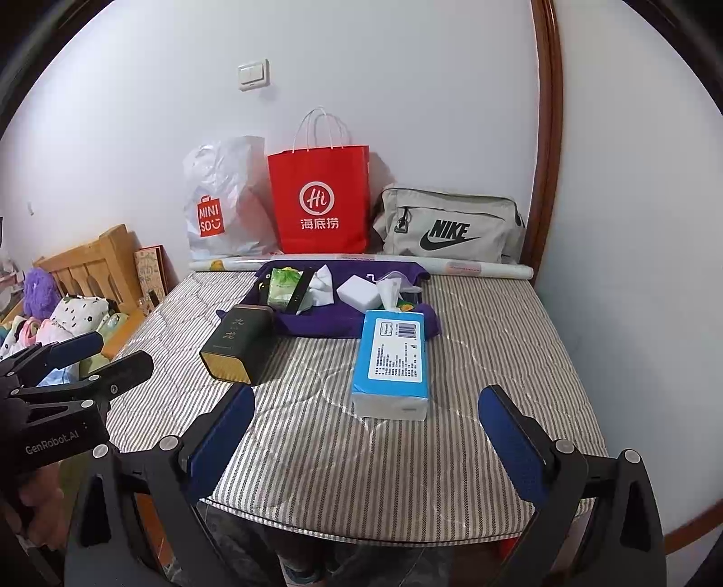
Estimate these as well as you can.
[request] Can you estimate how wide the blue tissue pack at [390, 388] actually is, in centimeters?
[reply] 8.7 centimeters
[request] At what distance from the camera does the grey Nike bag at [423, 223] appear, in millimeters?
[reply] 610 millimeters
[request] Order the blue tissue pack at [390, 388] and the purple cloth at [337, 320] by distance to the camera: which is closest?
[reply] The blue tissue pack
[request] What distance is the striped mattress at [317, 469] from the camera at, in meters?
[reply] 0.280 meters
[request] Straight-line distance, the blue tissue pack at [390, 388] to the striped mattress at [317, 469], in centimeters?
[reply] 13.1 centimeters
